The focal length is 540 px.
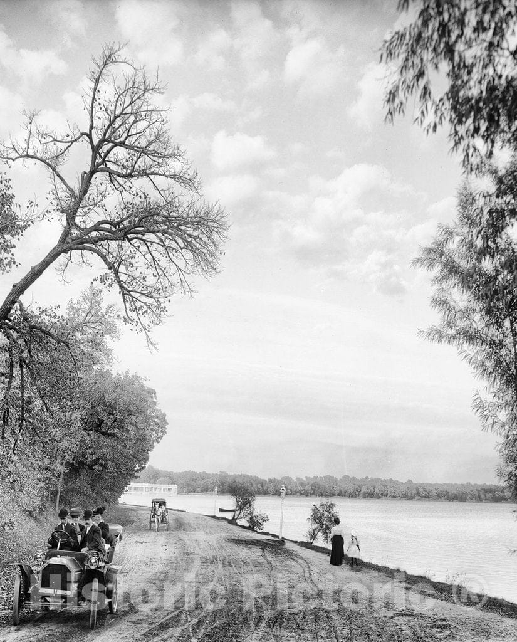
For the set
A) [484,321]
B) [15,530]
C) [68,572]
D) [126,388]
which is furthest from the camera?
[126,388]

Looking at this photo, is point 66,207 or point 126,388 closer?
point 66,207

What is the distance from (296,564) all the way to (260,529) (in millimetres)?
16704

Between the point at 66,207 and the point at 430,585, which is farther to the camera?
the point at 430,585

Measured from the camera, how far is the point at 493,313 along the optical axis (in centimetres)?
974

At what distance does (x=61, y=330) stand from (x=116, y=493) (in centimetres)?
2496

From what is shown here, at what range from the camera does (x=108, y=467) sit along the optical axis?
30.3 metres

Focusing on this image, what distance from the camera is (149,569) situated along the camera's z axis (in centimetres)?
1466

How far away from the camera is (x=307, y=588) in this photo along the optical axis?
1259 centimetres

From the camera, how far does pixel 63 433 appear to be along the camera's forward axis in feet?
63.6

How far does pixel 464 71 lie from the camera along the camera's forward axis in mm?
4723

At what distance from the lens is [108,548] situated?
9867 millimetres

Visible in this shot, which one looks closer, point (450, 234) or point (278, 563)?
point (450, 234)

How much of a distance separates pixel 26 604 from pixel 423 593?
8.88 meters

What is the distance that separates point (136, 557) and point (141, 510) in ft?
122

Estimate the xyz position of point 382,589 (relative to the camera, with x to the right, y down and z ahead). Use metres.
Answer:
(3.01, 6.49, 12.98)

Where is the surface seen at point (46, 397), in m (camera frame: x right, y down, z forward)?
(-5.11, 1.85, 12.88)

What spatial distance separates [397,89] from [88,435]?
27.8 metres

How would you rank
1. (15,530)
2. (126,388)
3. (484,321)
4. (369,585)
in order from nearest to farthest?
(484,321)
(369,585)
(15,530)
(126,388)

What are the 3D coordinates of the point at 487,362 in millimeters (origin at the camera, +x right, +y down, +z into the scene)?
(4816, 862, 11250)

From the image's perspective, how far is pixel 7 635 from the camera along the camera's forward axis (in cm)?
777

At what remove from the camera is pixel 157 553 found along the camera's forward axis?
1795cm

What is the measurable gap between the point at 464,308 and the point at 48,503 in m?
23.4
